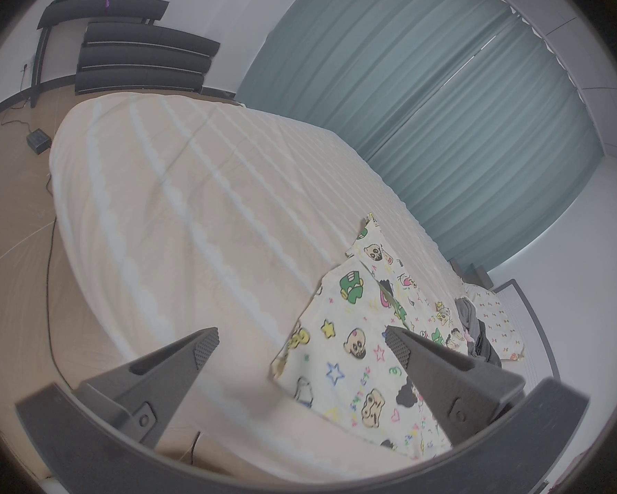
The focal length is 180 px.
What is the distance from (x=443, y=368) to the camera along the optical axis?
4.7 cm

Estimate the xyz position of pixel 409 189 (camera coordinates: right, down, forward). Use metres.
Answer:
(0.888, -0.496, 1.407)

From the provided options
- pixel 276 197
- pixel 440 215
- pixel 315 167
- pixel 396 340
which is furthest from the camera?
pixel 440 215

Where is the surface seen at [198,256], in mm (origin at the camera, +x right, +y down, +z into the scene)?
(-105, 10, 153)

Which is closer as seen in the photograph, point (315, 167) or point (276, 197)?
point (276, 197)

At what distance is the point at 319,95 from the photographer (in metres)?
1.306

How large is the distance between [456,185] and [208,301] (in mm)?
1817

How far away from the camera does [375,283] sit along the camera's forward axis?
0.282 meters

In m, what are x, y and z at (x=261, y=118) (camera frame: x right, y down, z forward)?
(-0.151, -0.422, 0.491)

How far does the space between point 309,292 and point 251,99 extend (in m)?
2.247

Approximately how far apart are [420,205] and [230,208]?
1.670 m

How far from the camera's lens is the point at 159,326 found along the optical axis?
0.349ft

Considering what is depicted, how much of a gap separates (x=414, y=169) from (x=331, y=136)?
794mm

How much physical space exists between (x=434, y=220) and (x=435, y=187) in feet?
0.991

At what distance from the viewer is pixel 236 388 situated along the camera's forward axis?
11.5 centimetres

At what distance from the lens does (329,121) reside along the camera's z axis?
4.575 ft

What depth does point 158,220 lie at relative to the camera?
14.2 cm

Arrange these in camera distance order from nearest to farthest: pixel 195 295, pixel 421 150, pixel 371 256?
pixel 195 295 < pixel 371 256 < pixel 421 150

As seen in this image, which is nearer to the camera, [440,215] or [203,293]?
[203,293]

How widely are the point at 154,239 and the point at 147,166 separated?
0.362 ft

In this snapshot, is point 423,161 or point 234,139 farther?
point 423,161

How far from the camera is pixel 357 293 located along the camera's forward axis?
0.265 m

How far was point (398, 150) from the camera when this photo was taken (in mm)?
1295
